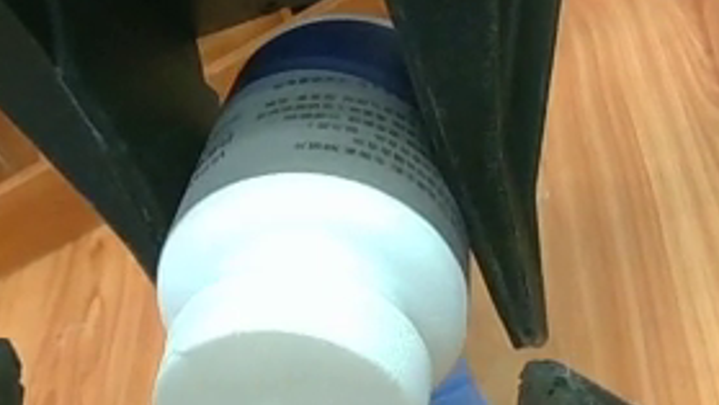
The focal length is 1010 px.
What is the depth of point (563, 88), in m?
0.434
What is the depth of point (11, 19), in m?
0.156
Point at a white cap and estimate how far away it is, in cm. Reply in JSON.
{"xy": [295, 383], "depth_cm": 13.6}
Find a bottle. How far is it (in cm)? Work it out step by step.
Position in the image: (318, 248)
Opposite edges: (161, 262), (467, 268)
Span in pixels = √((467 − 161)² + (268 − 262)²) = 306 px
Physical span ≈ 4.7 cm
Distance from the camera = focal length × physical span / span in pixels = 1010 × 4.7 / 306 = 15.5 cm
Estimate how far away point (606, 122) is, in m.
0.413
